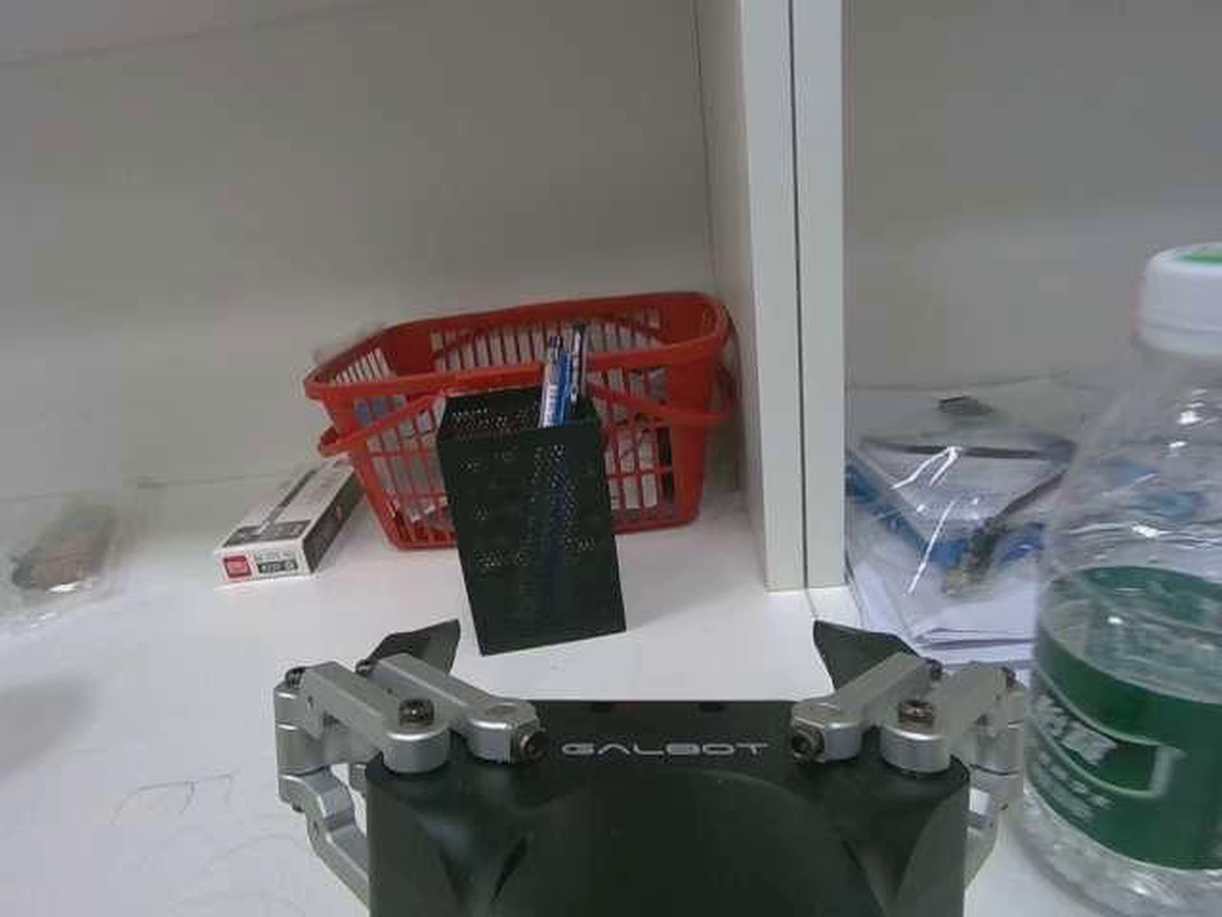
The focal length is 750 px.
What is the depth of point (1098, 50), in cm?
48.4
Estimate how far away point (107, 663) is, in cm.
39.3
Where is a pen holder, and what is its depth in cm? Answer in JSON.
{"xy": [527, 497], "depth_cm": 33.2}
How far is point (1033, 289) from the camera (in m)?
0.544
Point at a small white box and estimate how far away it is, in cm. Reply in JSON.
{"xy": [281, 539], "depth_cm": 45.7}
